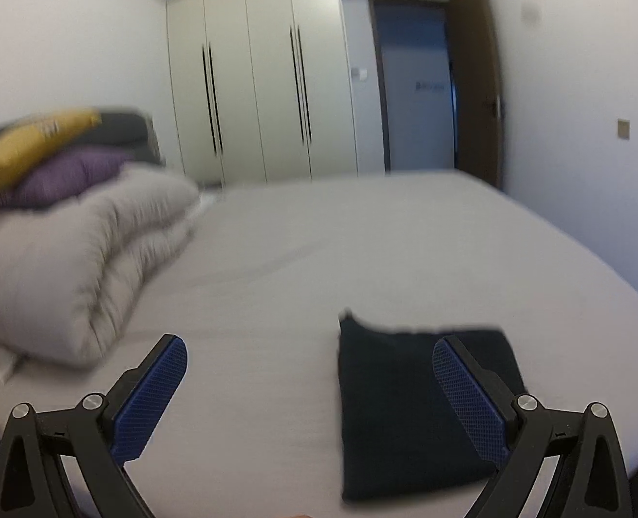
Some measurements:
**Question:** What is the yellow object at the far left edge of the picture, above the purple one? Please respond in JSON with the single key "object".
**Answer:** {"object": "pillow"}

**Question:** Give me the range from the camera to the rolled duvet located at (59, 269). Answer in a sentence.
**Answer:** The camera sees the rolled duvet located at (59, 269) at a depth of 16.4 inches.

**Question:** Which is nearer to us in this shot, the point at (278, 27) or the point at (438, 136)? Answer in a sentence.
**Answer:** Measured from the camera, the closer of the point at (278, 27) and the point at (438, 136) is the point at (278, 27).

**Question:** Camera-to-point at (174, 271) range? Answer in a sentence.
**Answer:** From where the picture was taken, the point at (174, 271) is about 33.1 inches away.

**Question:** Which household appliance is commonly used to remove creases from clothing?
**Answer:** An iron

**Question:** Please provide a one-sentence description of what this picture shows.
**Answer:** The picture shows a bedroom in which two gripper fingers with blue pads are positioned over a bed holding a dark folded cloth, bunched bedding and pillows, with pale cupboards and an open doorway in the background.

